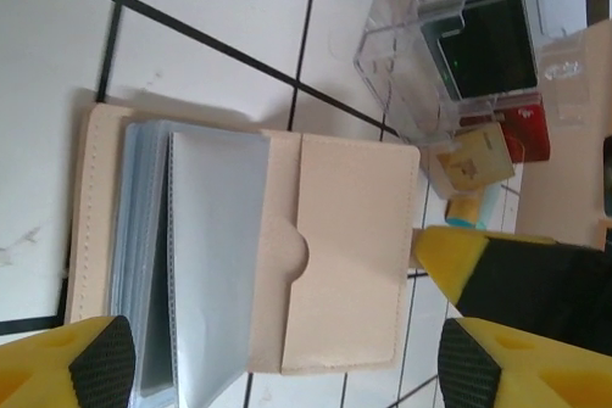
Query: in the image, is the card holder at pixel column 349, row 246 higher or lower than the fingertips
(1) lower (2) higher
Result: (2) higher
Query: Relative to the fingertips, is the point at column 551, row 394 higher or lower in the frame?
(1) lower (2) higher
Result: (1) lower
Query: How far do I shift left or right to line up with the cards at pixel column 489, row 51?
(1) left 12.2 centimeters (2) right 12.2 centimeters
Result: (2) right 12.2 centimeters
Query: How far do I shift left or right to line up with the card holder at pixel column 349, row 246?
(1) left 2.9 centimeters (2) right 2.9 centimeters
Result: (2) right 2.9 centimeters
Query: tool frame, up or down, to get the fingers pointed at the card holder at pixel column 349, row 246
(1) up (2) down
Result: (2) down
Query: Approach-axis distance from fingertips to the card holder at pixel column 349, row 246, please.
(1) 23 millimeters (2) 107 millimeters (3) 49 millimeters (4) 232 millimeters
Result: (2) 107 millimeters
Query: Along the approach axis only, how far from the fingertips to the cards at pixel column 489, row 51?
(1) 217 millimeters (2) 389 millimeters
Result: (1) 217 millimeters
